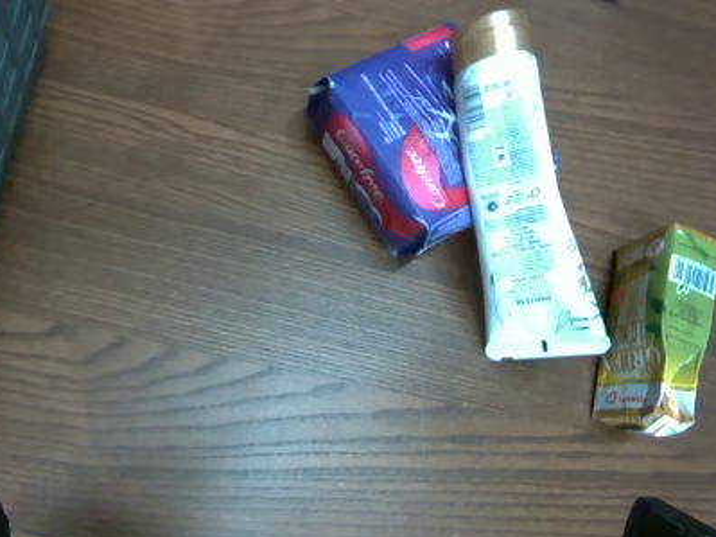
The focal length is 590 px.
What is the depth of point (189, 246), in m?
0.383
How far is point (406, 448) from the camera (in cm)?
37.6
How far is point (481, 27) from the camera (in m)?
0.343
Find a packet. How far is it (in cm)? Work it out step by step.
Location: (664, 293)
Edge pixels: (642, 432), (673, 226)
Size in the image = √((673 - 642)² + (432 - 226)²) = 208 px
True size ≈ 13.8 cm
Depth = focal length × true size / size in the image = 590 × 13.8 / 208 = 39.1 cm
